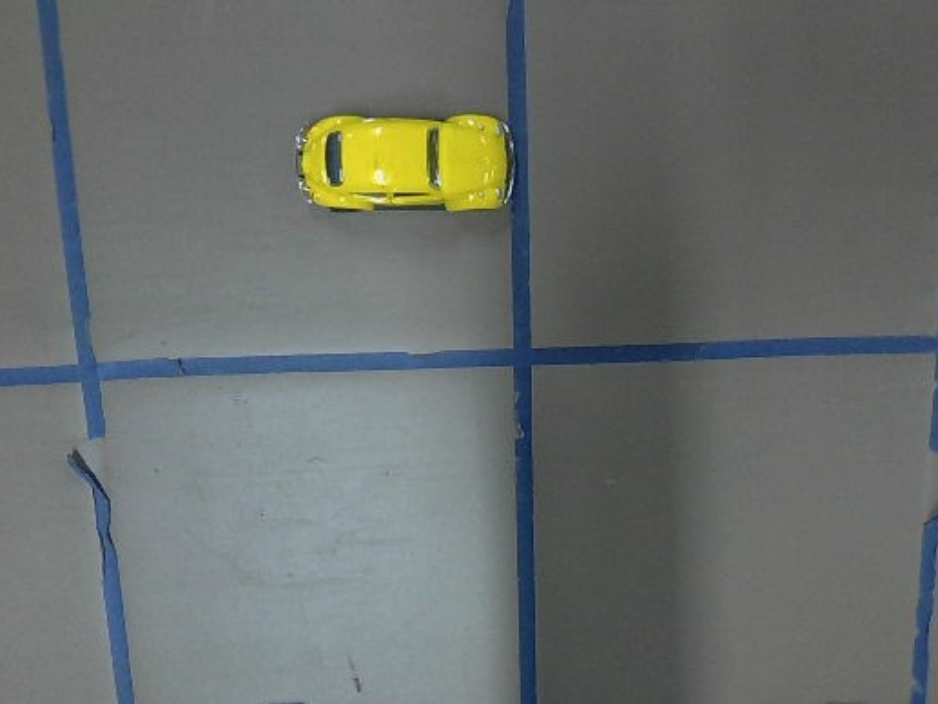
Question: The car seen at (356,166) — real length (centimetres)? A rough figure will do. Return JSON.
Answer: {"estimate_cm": 11}

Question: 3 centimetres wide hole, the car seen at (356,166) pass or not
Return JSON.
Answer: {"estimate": false}

